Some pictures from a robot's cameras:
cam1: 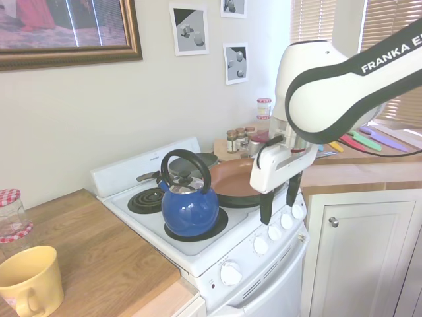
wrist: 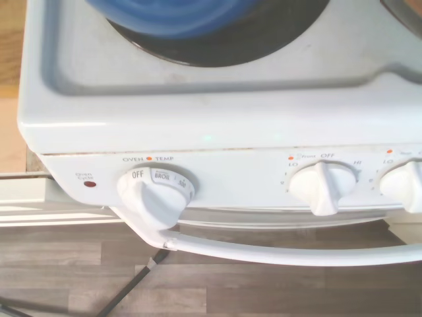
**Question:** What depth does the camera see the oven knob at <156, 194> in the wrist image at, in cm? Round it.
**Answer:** About 29 cm

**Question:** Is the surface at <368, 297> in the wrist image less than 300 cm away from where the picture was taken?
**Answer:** Yes

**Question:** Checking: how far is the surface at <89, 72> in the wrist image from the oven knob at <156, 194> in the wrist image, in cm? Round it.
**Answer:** About 10 cm

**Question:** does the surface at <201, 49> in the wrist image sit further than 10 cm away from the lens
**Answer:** Yes

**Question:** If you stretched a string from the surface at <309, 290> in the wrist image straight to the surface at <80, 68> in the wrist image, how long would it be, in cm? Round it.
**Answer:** About 104 cm

